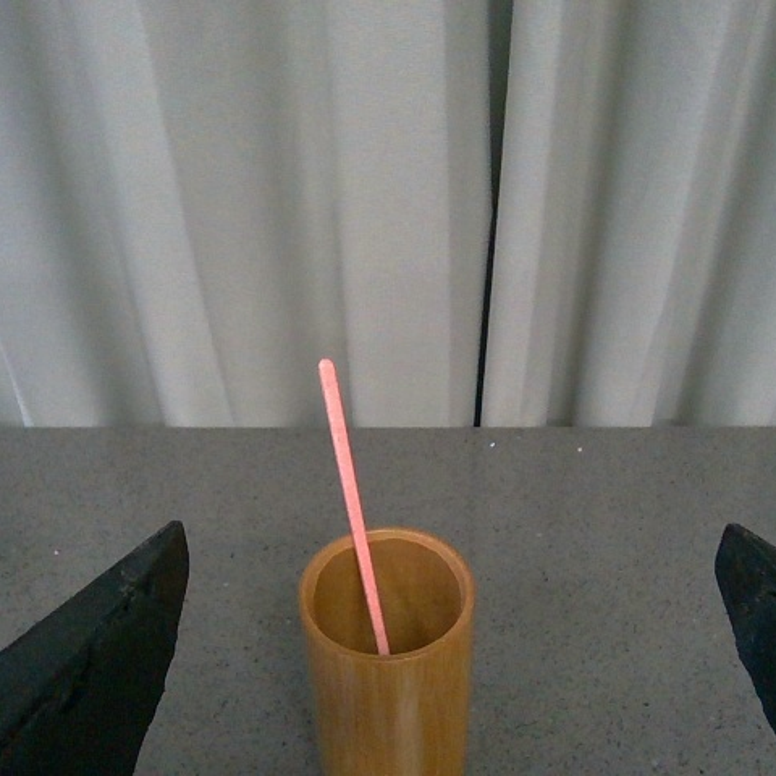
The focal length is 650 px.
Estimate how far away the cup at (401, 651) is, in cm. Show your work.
True size: about 7.2 cm
Opposite edges: (307, 651), (471, 651)
Apparent size = 471 - 307 = 164 px
Distance = focal length * true size / apparent size = 650 * 7.2 / 164 = 28.5 cm
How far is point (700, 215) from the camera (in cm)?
54.2
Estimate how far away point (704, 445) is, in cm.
60.9
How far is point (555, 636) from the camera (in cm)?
42.2
